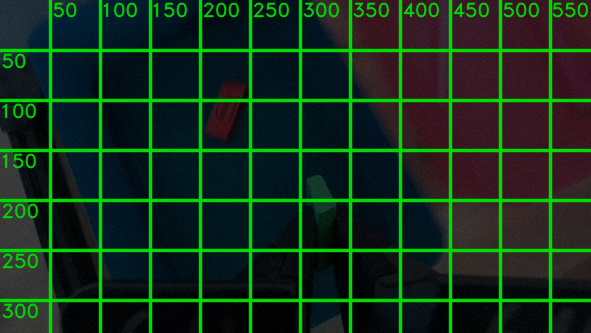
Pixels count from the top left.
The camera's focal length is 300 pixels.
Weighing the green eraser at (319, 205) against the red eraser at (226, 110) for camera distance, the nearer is the green eraser.
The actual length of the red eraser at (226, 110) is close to 51 mm.
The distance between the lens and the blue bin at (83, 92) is 234 mm.
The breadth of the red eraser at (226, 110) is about 22 mm.
